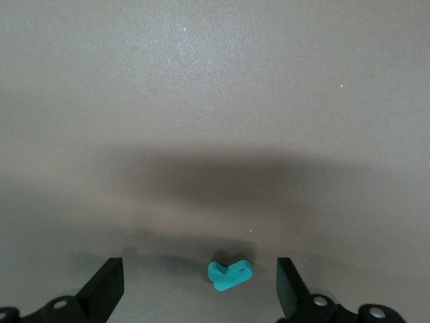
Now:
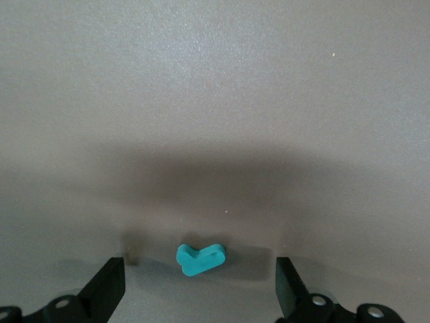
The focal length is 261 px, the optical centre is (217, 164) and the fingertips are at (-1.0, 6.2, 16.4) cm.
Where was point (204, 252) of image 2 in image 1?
[233, 268]
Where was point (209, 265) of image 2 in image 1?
[238, 280]
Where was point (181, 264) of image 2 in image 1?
[212, 280]
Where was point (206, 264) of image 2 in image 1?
[235, 279]
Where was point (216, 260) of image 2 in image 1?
[244, 275]
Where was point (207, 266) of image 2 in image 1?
[237, 281]
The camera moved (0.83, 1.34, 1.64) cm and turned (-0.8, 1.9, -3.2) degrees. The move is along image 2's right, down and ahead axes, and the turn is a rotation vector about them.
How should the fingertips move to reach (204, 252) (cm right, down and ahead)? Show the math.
Match in image 1: (233, 268)
Lens distortion: small
Corrected for the turn = (233, 268) rotated by (0.8, -1.9, 3.2) degrees = (219, 264)
Shift in x = 219 - 204 = 15 px
Pixels from centre = 219 - 217 = 2 px
Depth = (focal length × move right - pixels from centre × move ahead) / shift = (261 × 0.83 - 2 × 1.64) / 15 = (216.63 - 3.28) / 15 = 213.35 / 15 = 14.2 cm
Right of the camera = (x - centre x) × depth / focal length = (204 - 217) × 14.2 / 261 = -0.7 cm
Down from the camera = (y - centre y) × depth / focal length = (252 - 164) × 14.2 / 261 = 4.8 cm
Offset = (right, down, depth) - fingertips = (-0.7, 4.8, 14.2) - (-1.0, 6.2, 16.4) = (0.3, -1.4, -2.2) cm
If I closed now, would that point be between the fingertips? maybe
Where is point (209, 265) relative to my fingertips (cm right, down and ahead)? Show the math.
Match in image 1: (238, 280)
Lens distortion: small
Corrected for the turn = (238, 280) rotated by (0.8, -1.9, 3.2) degrees = (223, 276)
Shift in x = 223 - 209 = 14 px
Pixels from centre = 223 - 217 = 6 px
Depth = (focal length × move right - pixels from centre × move ahead) / shift = (261 × 0.83 - 6 × 1.64) / 14 = (216.63 - 9.84) / 14 = 206.79 / 14 = 14.8 cm
Right of the camera = (x - centre x) × depth / focal length = (209 - 217) × 14.8 / 261 = -0.5 cm
Down from the camera = (y - centre y) × depth / focal length = (265 - 164) × 14.8 / 261 = 5.7 cm
Offset = (right, down, depth) - fingertips = (-0.5, 5.7, 14.8) - (-1.0, 6.2, 16.4) = (0.5, -0.5, -1.6) cm
If I closed now, would that point be between the fingertips? yes
